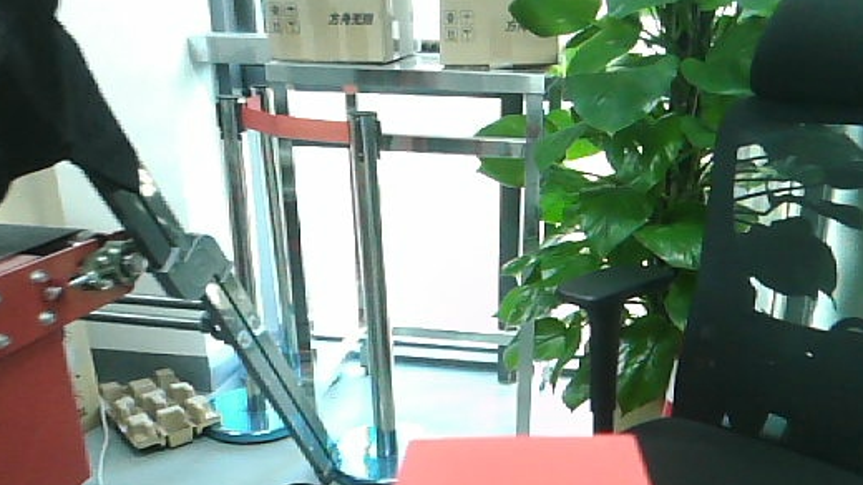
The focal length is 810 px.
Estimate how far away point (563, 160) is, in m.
1.795
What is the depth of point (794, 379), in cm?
126.9
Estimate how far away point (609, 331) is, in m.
1.188
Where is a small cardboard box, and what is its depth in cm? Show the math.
Location: (316, 22)
Endpoints: (266, 24), (412, 24)
Apparent span = 412 - 266 = 146 px
Physical span: about 31.6 cm
Distance from the camera = focal length * physical span / apparent span = 810 * 31.6 / 146 = 175.3 cm
